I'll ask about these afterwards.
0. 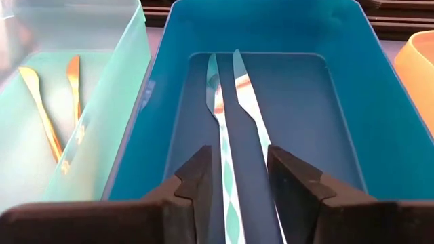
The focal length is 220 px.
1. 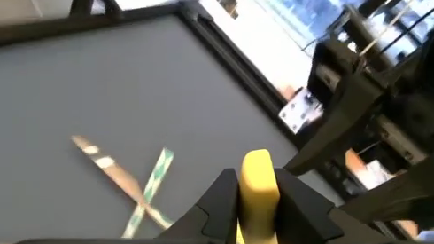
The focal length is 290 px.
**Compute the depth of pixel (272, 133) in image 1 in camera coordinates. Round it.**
~53 cm

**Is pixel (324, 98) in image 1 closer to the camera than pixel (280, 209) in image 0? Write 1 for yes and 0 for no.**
0

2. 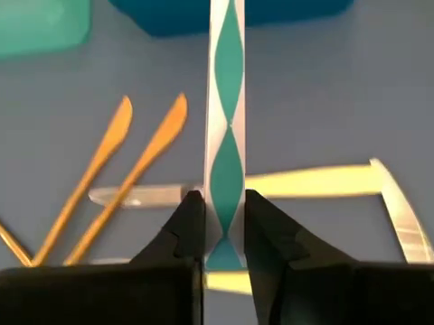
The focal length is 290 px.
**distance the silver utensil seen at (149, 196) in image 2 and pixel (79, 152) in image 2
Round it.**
~8 cm

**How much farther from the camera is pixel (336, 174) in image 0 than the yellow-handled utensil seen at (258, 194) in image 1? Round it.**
10 cm

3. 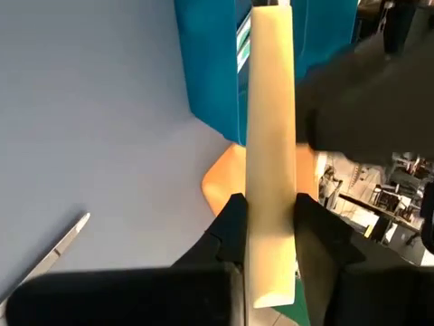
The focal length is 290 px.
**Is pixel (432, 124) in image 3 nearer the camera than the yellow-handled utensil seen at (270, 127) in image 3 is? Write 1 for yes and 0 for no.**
1

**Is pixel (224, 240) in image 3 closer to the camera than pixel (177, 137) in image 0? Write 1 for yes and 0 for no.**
1

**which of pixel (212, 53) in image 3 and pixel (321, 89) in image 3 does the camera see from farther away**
pixel (212, 53) in image 3

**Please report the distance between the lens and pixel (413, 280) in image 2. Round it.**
~4 cm

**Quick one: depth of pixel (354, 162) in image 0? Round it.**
~19 cm

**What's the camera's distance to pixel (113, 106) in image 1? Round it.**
~37 cm

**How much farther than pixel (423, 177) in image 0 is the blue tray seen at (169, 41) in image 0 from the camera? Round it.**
~8 cm

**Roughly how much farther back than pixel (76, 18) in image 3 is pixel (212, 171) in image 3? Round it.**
~17 cm

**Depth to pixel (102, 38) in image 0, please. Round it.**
~29 cm

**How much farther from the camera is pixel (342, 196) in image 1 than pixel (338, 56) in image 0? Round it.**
30 cm

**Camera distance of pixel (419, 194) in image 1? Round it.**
~15 cm

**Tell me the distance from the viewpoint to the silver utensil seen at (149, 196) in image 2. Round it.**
~23 cm

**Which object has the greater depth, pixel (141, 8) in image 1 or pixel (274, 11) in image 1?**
pixel (274, 11) in image 1

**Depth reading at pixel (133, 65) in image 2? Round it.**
~25 cm

